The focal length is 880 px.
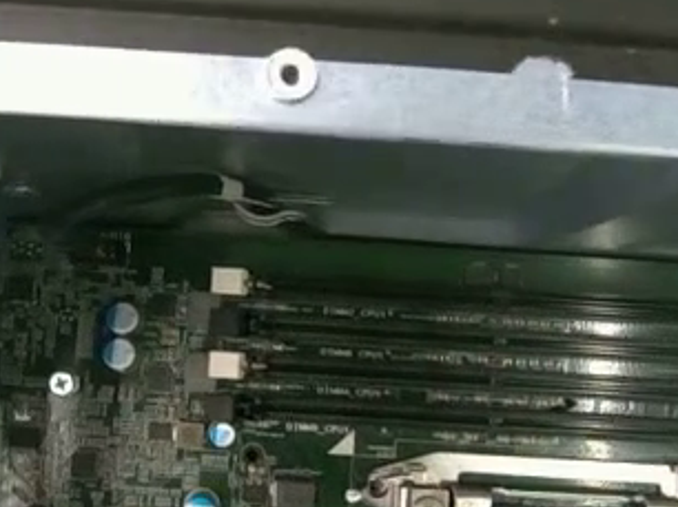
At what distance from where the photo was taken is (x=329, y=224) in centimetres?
21.2

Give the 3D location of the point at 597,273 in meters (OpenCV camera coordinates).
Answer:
(0.066, 0.005, 0.233)

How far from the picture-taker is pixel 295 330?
22.4 cm

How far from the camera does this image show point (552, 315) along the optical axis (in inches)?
9.14

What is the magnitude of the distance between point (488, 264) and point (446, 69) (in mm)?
154

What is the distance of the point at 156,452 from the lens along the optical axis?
21.9 centimetres

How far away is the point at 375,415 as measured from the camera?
0.741 ft

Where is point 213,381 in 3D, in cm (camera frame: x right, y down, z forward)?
(-3.2, 3.3, 22.0)

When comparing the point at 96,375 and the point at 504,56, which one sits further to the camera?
the point at 96,375

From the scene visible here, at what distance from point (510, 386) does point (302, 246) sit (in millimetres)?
64

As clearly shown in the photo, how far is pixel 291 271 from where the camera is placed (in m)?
0.226

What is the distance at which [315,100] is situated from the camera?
80 millimetres

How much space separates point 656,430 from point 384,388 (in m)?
0.071

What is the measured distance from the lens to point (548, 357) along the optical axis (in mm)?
231

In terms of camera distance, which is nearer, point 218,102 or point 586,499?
point 218,102

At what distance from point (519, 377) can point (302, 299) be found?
5.9 centimetres

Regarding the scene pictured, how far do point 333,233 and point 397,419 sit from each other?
50mm

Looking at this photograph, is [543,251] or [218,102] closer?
[218,102]

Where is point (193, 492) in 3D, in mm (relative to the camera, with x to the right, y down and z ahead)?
(-36, 60, 214)

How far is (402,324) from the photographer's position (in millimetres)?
228
